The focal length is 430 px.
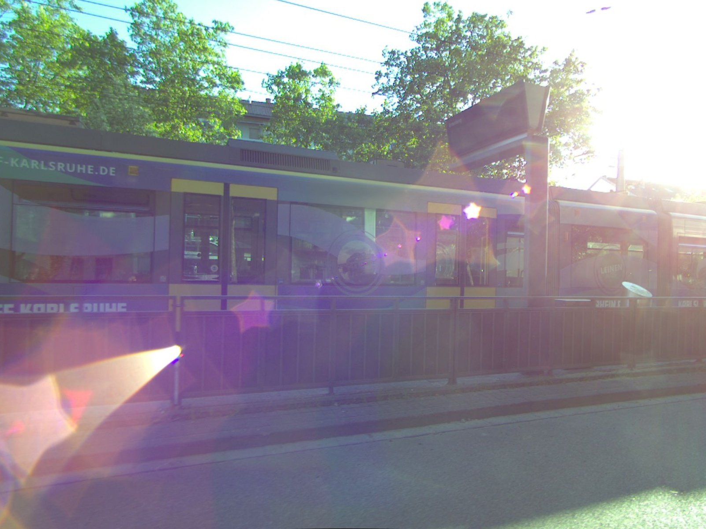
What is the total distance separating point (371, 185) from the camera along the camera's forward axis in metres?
7.35

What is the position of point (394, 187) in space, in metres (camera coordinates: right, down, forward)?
(0.72, -1.27, 7.51)

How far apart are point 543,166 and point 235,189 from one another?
4.22 metres

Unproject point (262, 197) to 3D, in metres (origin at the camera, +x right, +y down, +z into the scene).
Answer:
(-1.39, -0.99, 6.69)

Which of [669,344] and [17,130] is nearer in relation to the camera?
[17,130]

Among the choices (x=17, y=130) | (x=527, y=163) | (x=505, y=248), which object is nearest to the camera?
(x=527, y=163)

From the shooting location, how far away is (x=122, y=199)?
592 centimetres

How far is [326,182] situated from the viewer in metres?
7.00

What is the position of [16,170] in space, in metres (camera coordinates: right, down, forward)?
(-4.25, -1.14, 5.45)

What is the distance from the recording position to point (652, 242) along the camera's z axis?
33.1 feet

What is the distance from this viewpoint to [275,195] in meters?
6.71

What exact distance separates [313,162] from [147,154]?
2.49 meters

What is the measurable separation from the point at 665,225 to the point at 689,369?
5.47 metres

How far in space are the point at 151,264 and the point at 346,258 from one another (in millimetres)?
2924

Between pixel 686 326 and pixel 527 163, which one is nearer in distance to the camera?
pixel 527 163

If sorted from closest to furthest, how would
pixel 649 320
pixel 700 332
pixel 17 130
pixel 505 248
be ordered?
pixel 17 130 → pixel 649 320 → pixel 700 332 → pixel 505 248

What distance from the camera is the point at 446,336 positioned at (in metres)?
4.80

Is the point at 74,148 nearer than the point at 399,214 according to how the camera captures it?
Yes

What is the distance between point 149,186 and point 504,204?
620 centimetres

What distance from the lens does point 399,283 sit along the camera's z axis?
24.7 ft

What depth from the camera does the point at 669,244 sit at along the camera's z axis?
10.3 metres

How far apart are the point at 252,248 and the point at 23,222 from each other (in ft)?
9.50

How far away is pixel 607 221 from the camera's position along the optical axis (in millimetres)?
9540
